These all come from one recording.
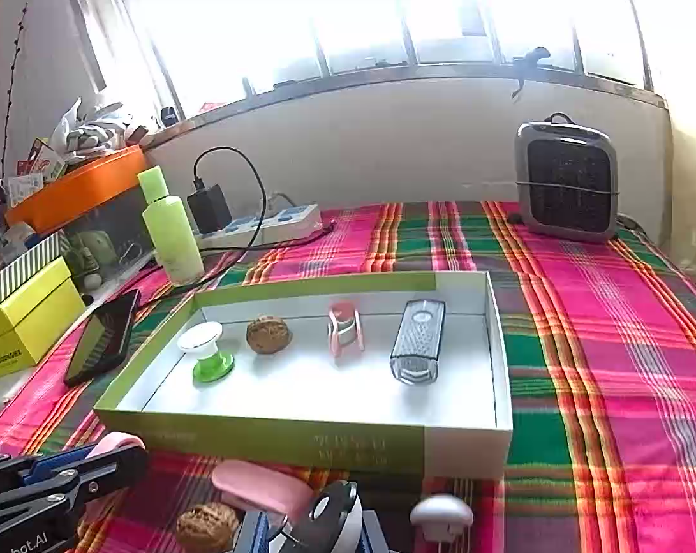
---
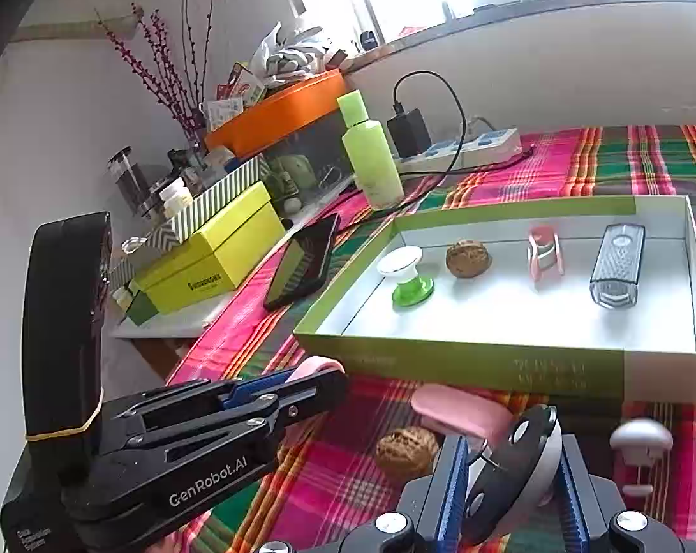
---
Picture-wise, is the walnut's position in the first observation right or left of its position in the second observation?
left

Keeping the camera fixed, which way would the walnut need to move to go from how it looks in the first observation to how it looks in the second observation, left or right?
right

